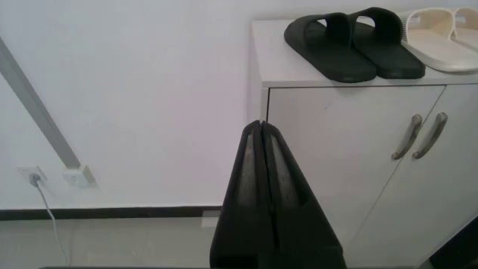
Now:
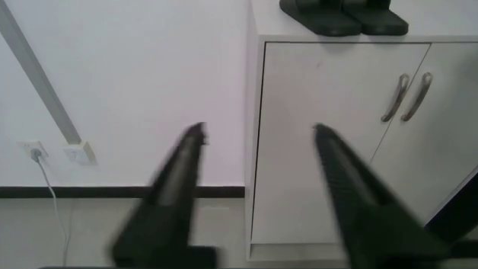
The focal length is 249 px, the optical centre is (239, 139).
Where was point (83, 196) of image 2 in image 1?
[83, 217]
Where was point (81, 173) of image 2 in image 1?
[80, 195]
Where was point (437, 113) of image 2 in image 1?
[451, 149]
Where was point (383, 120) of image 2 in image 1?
[394, 157]
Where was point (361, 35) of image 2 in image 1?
[376, 78]
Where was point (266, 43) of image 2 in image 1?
[270, 88]
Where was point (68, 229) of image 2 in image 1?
[67, 253]
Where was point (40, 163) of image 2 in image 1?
[39, 187]
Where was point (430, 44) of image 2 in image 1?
[445, 86]
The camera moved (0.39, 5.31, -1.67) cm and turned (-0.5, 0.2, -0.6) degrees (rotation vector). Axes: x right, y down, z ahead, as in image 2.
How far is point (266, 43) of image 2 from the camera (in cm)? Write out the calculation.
Match in image 1: (270, 88)
Lens distortion: small
Corrected for the turn = (270, 88) rotated by (0.5, -0.2, 0.6) degrees = (270, 86)
Shift in y = 86 - 43 = 43 px
Pixels from centre = 86 - 139 = -53 px
Depth = (focal length * move down - pixels from centre * move ahead) / shift = (249 * 5.31 - (-53) * (-1.67)) / 43 = (1322.19 - 88.51) / 43 = 1233.68 / 43 = 28.7 cm
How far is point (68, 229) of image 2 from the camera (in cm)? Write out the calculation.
Match in image 1: (67, 253)
Lens distortion: small
Corrected for the turn = (67, 253) rotated by (0.5, -0.2, 0.6) degrees = (65, 249)
Shift in y = 249 - 229 = 20 px
Pixels from centre = 249 - 139 = 110 px
Depth = (focal length * move down - pixels from centre * move ahead) / shift = (249 * 5.31 - 110 * (-1.67)) / 20 = (1322.19 - (-183.7)) / 20 = 1505.89 / 20 = 75.3 cm
